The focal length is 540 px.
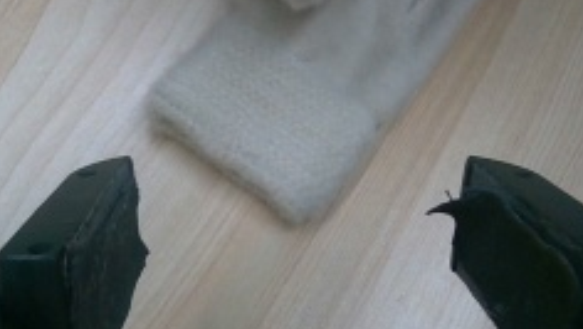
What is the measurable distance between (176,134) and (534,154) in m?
0.149

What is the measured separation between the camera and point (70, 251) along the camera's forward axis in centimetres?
7.3

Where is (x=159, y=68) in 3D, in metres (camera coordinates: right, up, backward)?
(-0.053, 0.038, -0.216)

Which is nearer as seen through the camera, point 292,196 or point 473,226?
point 473,226

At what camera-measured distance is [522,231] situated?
0.284ft

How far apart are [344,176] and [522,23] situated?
129 millimetres

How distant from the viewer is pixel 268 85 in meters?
0.199

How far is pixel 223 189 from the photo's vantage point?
0.199 meters

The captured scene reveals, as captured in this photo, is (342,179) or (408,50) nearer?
(342,179)

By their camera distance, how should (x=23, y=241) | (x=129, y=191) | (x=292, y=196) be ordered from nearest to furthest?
(x=23, y=241)
(x=129, y=191)
(x=292, y=196)

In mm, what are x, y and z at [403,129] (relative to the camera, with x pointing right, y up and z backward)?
(46, 14, -225)

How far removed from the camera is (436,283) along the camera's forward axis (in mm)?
199

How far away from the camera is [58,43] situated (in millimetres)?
213

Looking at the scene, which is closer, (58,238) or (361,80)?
(58,238)

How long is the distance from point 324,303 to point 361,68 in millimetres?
95

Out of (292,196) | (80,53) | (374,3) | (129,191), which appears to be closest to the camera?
(129,191)

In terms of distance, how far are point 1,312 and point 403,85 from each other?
18.4 centimetres

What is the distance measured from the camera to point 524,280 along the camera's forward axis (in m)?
0.085

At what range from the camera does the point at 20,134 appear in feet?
0.634

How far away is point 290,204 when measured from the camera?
0.617 feet

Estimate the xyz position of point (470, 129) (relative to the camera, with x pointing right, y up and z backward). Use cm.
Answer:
(7.5, 1.4, -23.1)

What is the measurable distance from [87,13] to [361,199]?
13.5cm

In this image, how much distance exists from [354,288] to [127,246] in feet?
0.371
